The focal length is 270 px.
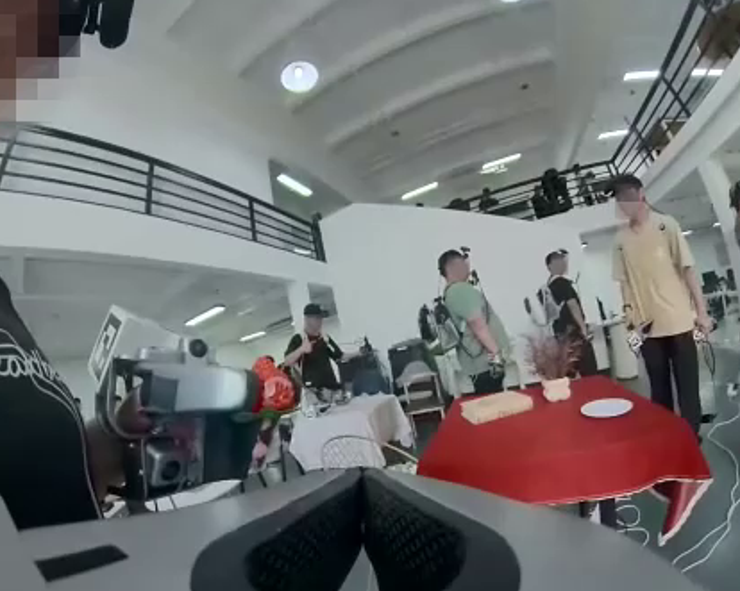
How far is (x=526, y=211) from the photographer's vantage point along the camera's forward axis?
206.37 inches

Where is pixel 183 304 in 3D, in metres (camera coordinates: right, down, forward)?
(-3.124, 0.056, 4.010)

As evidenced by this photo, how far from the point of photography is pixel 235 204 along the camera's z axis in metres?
3.515

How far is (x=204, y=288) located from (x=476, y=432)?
424.6 cm

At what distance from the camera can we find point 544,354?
0.850 metres

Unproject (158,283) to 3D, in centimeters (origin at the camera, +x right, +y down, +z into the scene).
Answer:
(-281.0, -26.3, 308.6)

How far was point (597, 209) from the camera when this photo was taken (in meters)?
4.359

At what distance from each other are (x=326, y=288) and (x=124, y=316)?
481.4 cm

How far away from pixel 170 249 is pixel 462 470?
3.073 metres

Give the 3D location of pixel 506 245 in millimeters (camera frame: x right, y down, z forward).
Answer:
(2053, -803, 3873)

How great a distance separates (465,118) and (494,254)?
4.509 meters

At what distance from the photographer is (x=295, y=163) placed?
5375mm

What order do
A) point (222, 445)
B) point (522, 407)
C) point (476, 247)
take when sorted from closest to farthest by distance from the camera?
point (222, 445)
point (522, 407)
point (476, 247)

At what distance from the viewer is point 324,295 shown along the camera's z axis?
206.68 inches

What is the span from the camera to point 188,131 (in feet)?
10.506

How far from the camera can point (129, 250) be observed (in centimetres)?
203.0

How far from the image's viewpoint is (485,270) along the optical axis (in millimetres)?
3952

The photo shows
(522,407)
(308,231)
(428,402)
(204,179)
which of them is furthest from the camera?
(308,231)

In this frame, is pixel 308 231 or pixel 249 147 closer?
pixel 249 147

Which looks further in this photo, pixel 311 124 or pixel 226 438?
pixel 311 124

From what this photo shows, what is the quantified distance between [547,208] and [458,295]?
15.340 feet

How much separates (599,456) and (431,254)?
4.024m

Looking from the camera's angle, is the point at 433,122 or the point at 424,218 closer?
the point at 424,218
